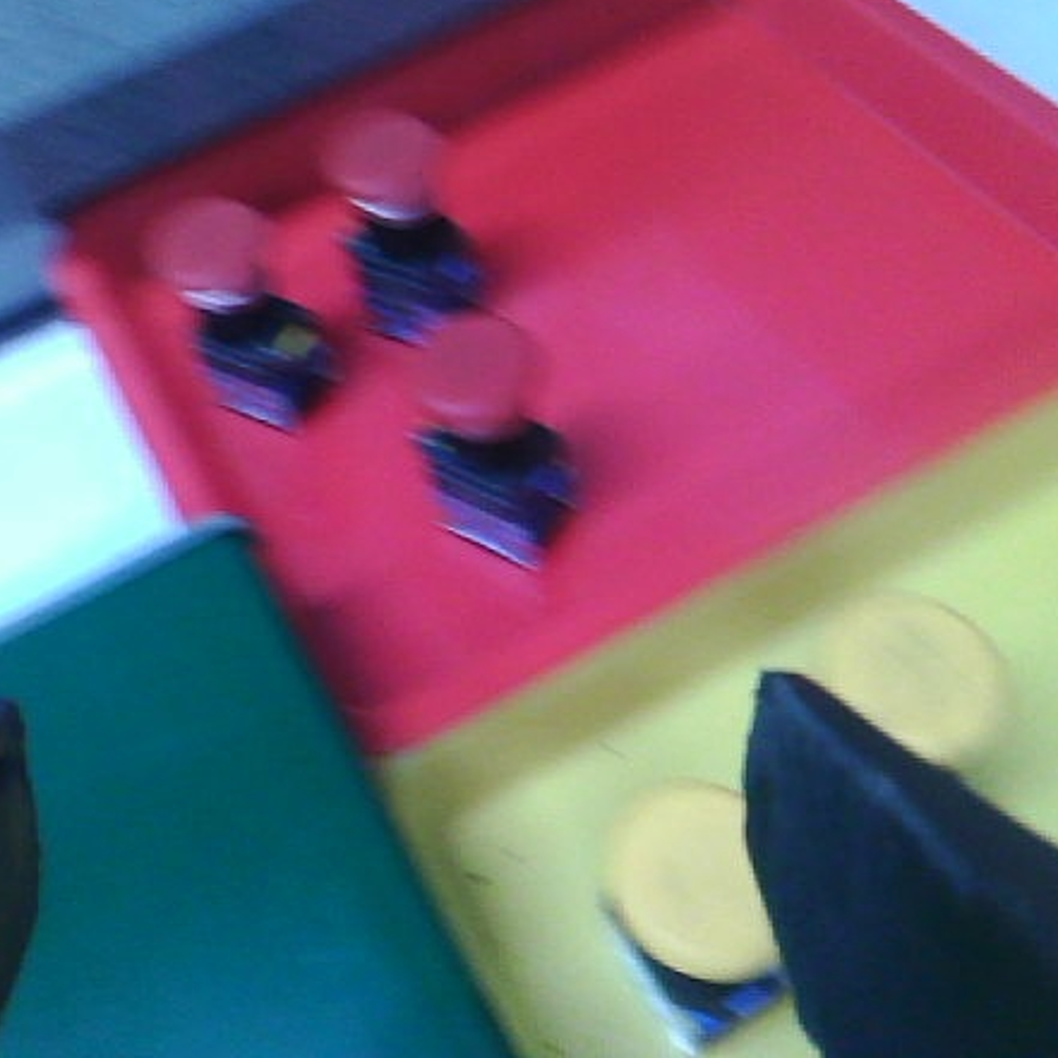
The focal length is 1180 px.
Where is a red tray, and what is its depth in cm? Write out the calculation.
Location: (797, 243)
Opposite edges: (186, 511), (991, 68)
Size in the image = √((991 − 186)² + (511 − 68)²) = 919 px
Actual size ≈ 31.9 cm
Distance from the camera = focal length × actual size ÷ size in the image = 1180 × 31.9 ÷ 919 = 41.0 cm
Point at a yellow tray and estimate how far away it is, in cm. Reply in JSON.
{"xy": [1025, 531], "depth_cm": 35.5}
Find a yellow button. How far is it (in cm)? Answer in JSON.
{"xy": [684, 896], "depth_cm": 23.8}
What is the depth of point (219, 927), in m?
0.26
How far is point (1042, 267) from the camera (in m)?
0.41
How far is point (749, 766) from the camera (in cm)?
11.3
